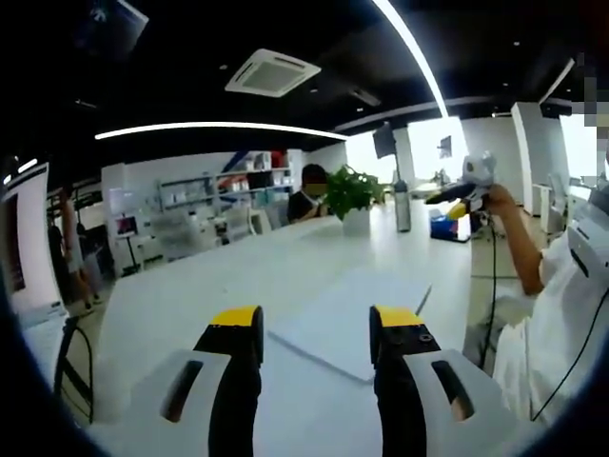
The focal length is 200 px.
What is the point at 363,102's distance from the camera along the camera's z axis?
162.97 inches

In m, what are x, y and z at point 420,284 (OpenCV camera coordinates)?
(0.255, 0.145, 0.420)

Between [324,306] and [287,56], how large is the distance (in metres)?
2.433

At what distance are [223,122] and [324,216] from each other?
10.197 feet

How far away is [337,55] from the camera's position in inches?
87.70

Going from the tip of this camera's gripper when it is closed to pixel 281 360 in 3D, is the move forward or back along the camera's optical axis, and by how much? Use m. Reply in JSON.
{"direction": "forward", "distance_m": 0.139}

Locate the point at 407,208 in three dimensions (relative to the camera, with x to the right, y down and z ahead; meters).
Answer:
(0.436, -0.073, 0.862)

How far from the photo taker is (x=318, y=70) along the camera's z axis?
207.0cm

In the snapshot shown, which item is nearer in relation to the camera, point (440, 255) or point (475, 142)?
point (440, 255)

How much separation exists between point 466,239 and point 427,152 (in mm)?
5038

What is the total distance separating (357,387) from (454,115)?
607.9 cm

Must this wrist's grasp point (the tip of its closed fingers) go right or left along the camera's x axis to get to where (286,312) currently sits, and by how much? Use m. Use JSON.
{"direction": "left", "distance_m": 0.055}

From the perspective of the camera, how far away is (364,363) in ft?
0.770

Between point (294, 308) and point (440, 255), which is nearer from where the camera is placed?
point (294, 308)

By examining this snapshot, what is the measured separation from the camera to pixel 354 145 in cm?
598.2

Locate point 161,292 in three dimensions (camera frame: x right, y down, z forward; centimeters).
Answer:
(-54.1, 24.5, 53.3)

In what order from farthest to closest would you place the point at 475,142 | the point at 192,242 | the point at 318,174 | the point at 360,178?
the point at 475,142 → the point at 318,174 → the point at 192,242 → the point at 360,178

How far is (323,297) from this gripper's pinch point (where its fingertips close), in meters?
0.351

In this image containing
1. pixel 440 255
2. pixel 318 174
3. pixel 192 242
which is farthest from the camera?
pixel 318 174

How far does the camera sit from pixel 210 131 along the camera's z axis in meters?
4.235

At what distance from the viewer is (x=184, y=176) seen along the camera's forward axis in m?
4.292

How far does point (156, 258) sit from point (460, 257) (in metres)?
3.110

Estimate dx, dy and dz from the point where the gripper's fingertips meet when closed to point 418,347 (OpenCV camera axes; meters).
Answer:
(0.045, 0.000, -0.061)

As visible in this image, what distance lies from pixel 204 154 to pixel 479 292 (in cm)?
620.3

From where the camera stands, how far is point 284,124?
4768mm

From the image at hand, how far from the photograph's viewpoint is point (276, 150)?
6303mm

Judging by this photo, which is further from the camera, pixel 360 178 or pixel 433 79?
pixel 433 79
